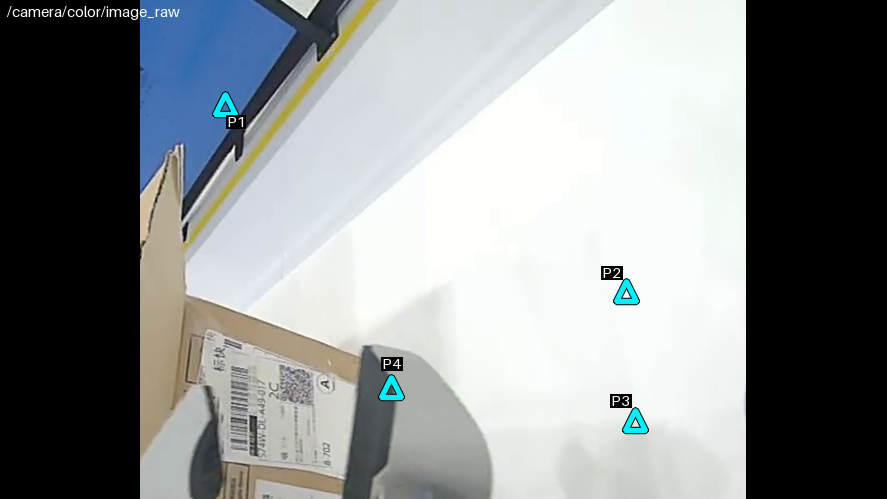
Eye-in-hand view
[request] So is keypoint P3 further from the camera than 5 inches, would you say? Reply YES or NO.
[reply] YES
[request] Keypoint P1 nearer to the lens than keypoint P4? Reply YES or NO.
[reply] NO
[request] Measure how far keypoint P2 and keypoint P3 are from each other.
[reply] 2.6 inches
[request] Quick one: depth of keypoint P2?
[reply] 11.6 inches
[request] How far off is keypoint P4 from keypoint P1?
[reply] 109.1 inches
